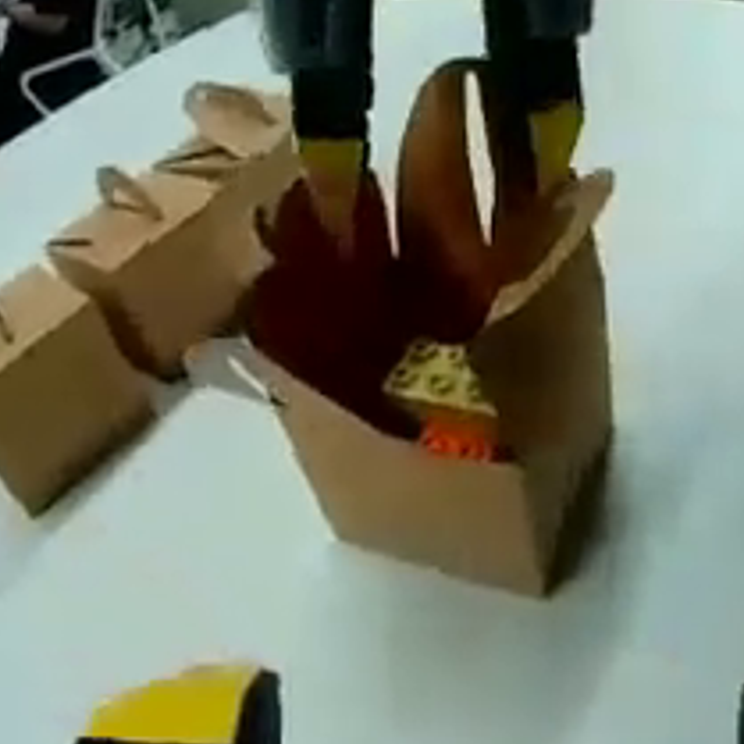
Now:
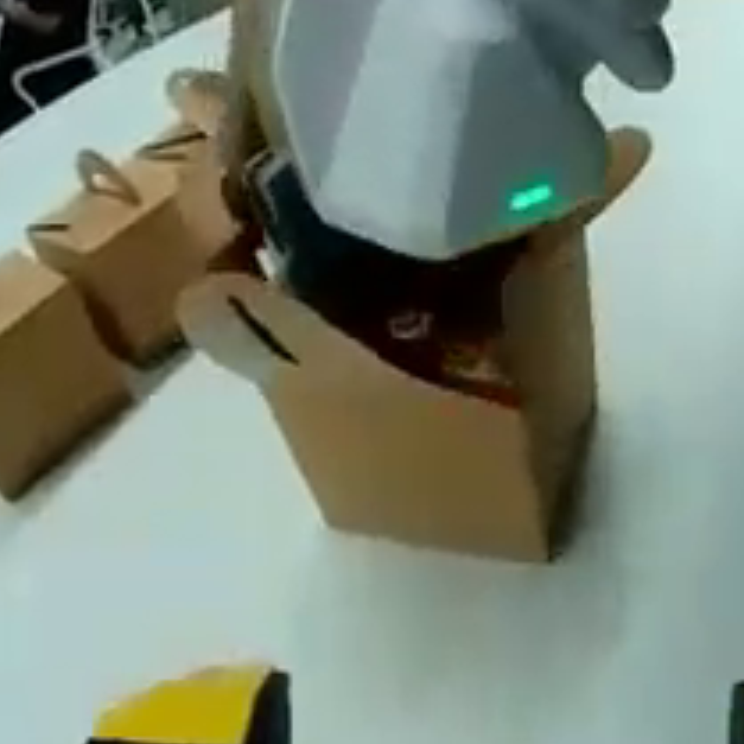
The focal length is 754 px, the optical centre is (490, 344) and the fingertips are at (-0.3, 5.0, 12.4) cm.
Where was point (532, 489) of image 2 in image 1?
[530, 533]
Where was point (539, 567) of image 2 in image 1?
[542, 599]
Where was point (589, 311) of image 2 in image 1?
[606, 332]
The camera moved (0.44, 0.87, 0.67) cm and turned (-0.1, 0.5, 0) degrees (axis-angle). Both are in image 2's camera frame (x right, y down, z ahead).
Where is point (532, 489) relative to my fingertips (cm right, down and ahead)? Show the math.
Same point in image 1: (530, 533)
Lens distortion: too large to triangulate
Depth ≈ 25.2 cm
Right of the camera = (x - centre x) × depth / focal length = (532 - 490) × 25.2 / 754 = 1.4 cm
Down from the camera = (y - centre y) × depth / focal length = (489 - 344) × 25.2 / 754 = 4.8 cm
From the fingertips = (right, down, depth) - fingertips = (1.4, 4.8, 25.2) - (-0.3, 5.0, 12.4) = (1.7, -0.2, 12.8) cm
If I closed now, would that point be between the fingertips? no
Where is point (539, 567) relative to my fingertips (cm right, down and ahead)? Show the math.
Same point in image 1: (542, 599)
Lens distortion: too large to triangulate
Depth ≈ 27.8 cm
Right of the camera ≈ 1.8 cm
Down from the camera ≈ 8.5 cm
From the fingertips = (right, down, depth) - fingertips = (1.8, 8.5, 27.8) - (-0.3, 5.0, 12.4) = (2.1, 3.5, 15.4) cm
If I closed now, would that point be between the fingertips? no
